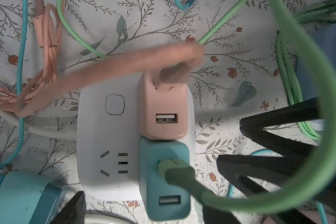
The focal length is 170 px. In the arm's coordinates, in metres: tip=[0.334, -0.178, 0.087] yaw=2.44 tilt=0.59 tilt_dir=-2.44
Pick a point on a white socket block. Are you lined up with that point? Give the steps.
White socket block: pixel (108, 140)
Spot straight below the gripper: (142, 202)
Gap right in the image ≈ -0.022 m
Gap up in the image ≈ 0.029 m
Image right, in the arm's axes = (cos(yaw), sin(yaw)) = (cos(2.44), sin(2.44)) = (-0.764, 0.645)
Image up, in the arm's axes = (-sin(yaw), cos(yaw)) = (-0.645, -0.764)
Move = gap right · image right + gap up · image up = -0.022 · (-0.764, 0.645) + 0.029 · (-0.645, -0.764) = (-0.002, -0.036) m
Target = tip + move = (0.334, -0.178) + (-0.002, -0.036) = (0.332, -0.214) m
Length of the move = √((-0.002)² + (-0.036)²) = 0.036 m
Lined up (within 0.02 m)? 0.036 ≥ 0.02, so no
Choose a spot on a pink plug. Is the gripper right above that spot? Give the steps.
Pink plug: pixel (161, 109)
Spot straight below the gripper: (142, 202)
Gap right in the image ≈ 0.010 m
Gap up in the image ≈ 0.048 m
Image right, in the arm's axes = (cos(yaw), sin(yaw)) = (cos(2.44), sin(2.44)) = (-0.764, 0.645)
Image up, in the arm's axes = (-sin(yaw), cos(yaw)) = (-0.645, -0.764)
Move = gap right · image right + gap up · image up = 0.010 · (-0.764, 0.645) + 0.048 · (-0.645, -0.764) = (-0.039, -0.030) m
Target = tip + move = (0.334, -0.178) + (-0.039, -0.030) = (0.295, -0.208) m
Length of the move = √((-0.039)² + (-0.030)²) = 0.049 m
Lined up (within 0.02 m)? 0.049 ≥ 0.02, so no
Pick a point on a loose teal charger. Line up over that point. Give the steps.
Loose teal charger: pixel (18, 204)
Spot straight below the gripper: (142, 202)
Gap right in the image ≈ -0.089 m
Gap up in the image ≈ -0.016 m
Image right, in the arm's axes = (cos(yaw), sin(yaw)) = (cos(2.44), sin(2.44)) = (-0.764, 0.645)
Image up, in the arm's axes = (-sin(yaw), cos(yaw)) = (-0.645, -0.764)
Move = gap right · image right + gap up · image up = -0.089 · (-0.764, 0.645) + (-0.016) · (-0.645, -0.764) = (0.078, -0.045) m
Target = tip + move = (0.334, -0.178) + (0.078, -0.045) = (0.412, -0.223) m
Length of the move = √(0.078² + (-0.045)²) = 0.090 m
Lined up before the move (within 0.02 m)? 0.090 ≥ 0.02, so no
